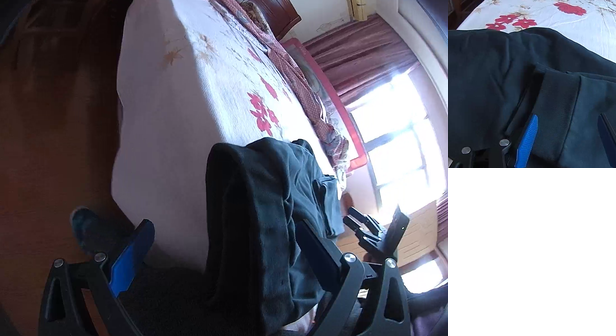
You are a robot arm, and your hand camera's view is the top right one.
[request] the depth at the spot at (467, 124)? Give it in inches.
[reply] Roughly 6.6 inches.
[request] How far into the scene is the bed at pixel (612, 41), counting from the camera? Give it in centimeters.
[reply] Roughly 29.3 centimeters.
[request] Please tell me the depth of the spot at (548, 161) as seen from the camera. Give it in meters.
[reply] Roughly 0.137 meters.
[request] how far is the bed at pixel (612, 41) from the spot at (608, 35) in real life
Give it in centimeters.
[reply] Roughly 2.7 centimeters.
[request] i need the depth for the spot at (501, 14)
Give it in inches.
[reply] Roughly 13.5 inches.
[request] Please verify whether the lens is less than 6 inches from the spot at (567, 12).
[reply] No.
